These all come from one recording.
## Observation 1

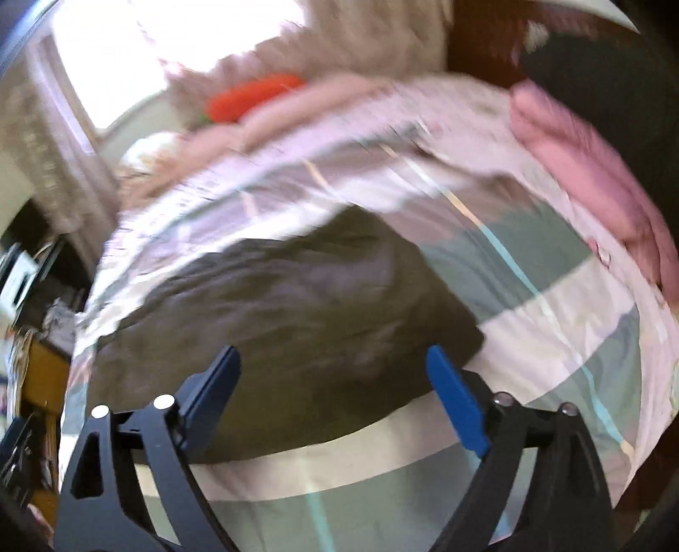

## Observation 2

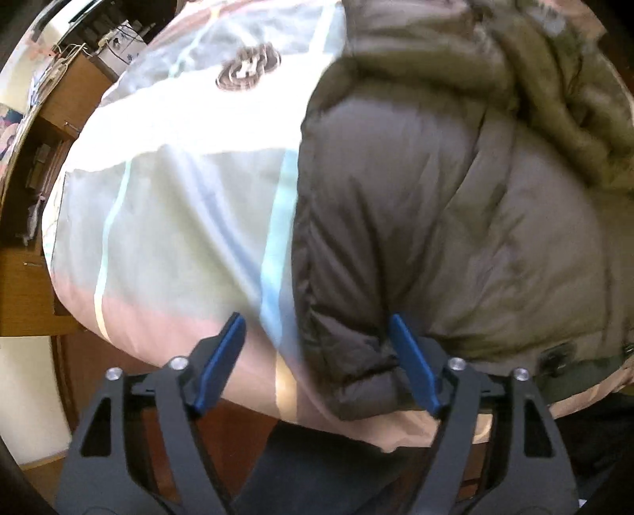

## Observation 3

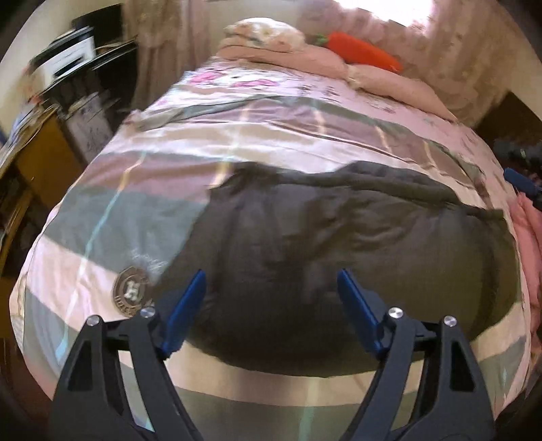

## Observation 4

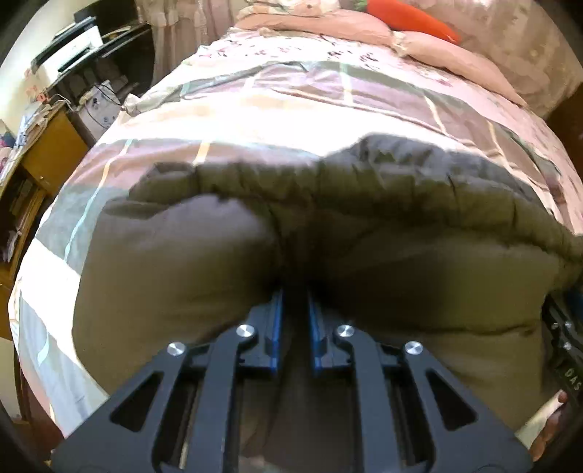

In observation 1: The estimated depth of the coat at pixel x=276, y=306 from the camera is 0.292 metres.
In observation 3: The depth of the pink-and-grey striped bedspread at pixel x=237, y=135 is 0.441 metres.
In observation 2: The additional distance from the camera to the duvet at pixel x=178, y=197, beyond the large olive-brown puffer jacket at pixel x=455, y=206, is 0.051 metres.
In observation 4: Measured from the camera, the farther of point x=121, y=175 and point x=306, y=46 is point x=306, y=46.
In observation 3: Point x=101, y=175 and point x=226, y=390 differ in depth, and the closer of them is point x=226, y=390.
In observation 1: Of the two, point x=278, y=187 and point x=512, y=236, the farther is point x=278, y=187.
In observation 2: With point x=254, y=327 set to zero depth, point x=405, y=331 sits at -0.055 metres.
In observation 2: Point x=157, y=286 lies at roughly 0.166 metres from the camera.
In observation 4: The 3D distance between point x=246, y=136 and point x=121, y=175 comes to 0.228 metres.
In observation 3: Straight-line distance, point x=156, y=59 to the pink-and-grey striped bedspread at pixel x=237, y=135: 1.214 metres.
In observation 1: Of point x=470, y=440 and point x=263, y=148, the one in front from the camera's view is point x=470, y=440.
